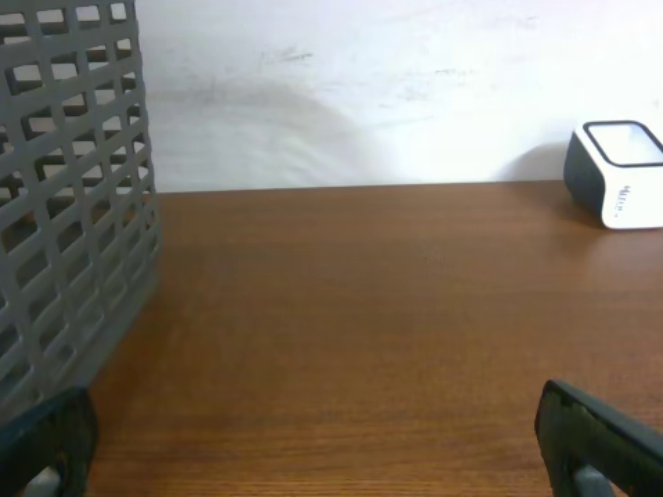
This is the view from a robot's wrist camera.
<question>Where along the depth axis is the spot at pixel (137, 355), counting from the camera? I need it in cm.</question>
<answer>34.9 centimetres</answer>
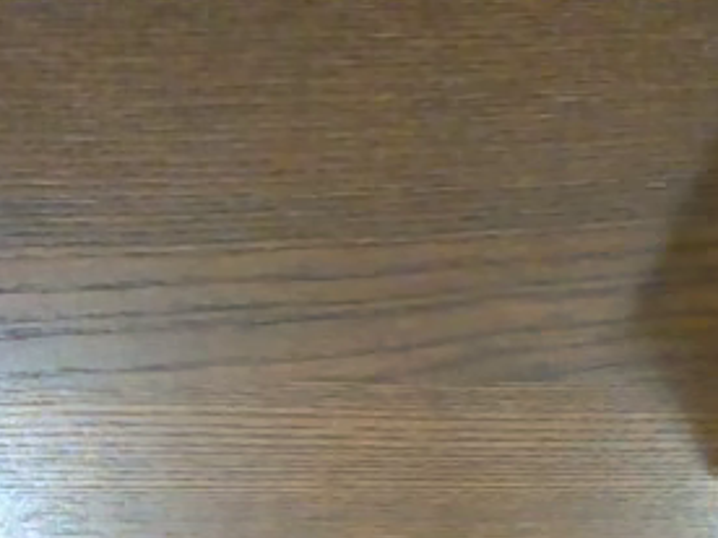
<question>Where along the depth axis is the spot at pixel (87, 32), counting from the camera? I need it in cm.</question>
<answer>18.9 centimetres</answer>
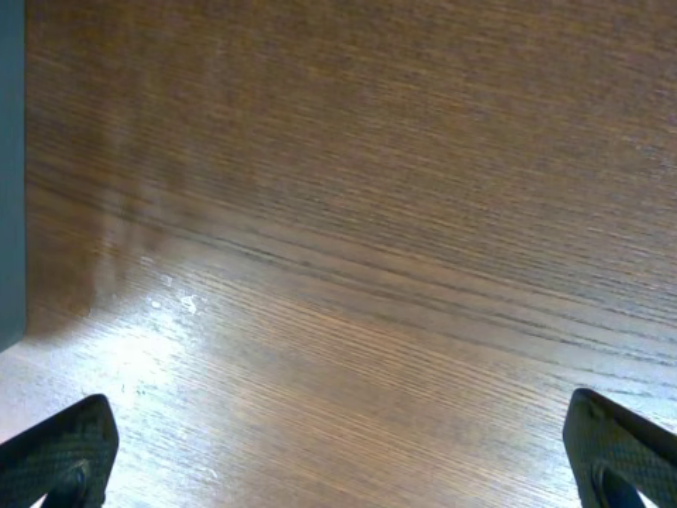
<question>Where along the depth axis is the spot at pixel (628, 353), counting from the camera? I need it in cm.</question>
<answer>16.6 centimetres</answer>
